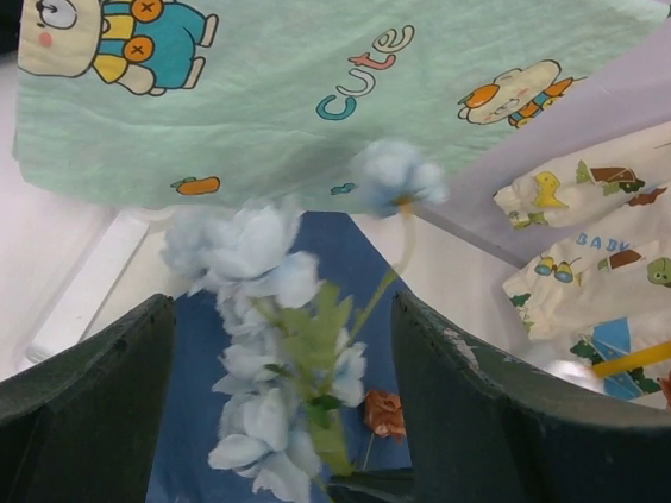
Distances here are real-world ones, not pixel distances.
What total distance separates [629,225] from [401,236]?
23.8cm

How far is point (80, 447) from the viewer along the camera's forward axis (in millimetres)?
78

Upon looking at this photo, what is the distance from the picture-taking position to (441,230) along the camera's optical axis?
679mm

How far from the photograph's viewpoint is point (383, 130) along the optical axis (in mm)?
365

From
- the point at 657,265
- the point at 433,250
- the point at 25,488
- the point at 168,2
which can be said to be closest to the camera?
the point at 25,488

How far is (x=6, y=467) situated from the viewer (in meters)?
0.057

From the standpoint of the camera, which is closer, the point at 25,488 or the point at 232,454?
the point at 25,488

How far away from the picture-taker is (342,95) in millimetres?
314

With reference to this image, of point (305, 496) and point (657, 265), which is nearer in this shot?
point (305, 496)

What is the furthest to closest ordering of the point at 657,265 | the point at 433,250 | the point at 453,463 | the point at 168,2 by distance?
the point at 433,250
the point at 657,265
the point at 168,2
the point at 453,463

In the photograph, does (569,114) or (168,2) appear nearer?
(168,2)

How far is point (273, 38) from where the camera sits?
0.834 ft

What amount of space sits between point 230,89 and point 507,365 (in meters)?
0.235

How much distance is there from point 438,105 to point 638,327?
0.318 m

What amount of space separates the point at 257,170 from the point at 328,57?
12.2 cm

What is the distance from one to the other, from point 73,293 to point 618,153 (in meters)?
0.540

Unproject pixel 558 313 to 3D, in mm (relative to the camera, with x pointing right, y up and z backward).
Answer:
(247, -69, -600)

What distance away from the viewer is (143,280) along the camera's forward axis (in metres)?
0.443

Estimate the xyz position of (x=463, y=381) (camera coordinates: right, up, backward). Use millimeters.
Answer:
(22, -22, -91)

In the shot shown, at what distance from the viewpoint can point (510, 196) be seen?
628 mm

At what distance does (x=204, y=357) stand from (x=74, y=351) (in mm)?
359

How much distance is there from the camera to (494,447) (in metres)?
0.078

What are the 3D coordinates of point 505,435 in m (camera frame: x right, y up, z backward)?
(0.023, -0.026, -0.074)
